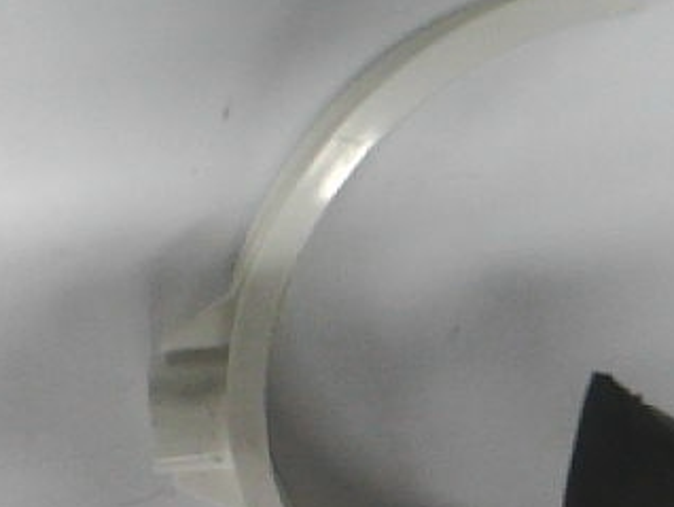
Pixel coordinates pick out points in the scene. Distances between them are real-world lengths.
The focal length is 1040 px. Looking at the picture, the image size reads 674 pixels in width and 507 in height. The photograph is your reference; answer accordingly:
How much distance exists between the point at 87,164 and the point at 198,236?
21 mm

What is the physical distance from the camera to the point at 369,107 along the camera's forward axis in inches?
6.00

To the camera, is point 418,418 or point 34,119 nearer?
point 34,119

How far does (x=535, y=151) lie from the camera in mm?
174

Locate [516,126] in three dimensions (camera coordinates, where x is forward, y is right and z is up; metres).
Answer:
(0.172, 0.029, 0.021)

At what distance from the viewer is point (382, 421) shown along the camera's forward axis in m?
0.18

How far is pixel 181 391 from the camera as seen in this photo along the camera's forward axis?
6.28 inches

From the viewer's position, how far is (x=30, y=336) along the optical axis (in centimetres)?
16.7

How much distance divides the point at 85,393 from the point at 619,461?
0.09 metres

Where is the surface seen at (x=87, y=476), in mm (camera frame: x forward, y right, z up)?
(173, -42, -37)

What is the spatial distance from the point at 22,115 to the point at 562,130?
8.7 centimetres

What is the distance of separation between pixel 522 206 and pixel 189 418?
65 mm

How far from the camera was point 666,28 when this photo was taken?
0.17 metres

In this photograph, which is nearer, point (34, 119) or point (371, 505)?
point (34, 119)

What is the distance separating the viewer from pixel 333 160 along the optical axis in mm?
153

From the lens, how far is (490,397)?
7.14 inches

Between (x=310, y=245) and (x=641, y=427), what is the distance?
75 millimetres

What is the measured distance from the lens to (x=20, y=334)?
166 mm

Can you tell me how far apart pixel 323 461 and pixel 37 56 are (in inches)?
3.20

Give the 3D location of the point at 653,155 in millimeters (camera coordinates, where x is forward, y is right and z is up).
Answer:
(177, 52, 16)
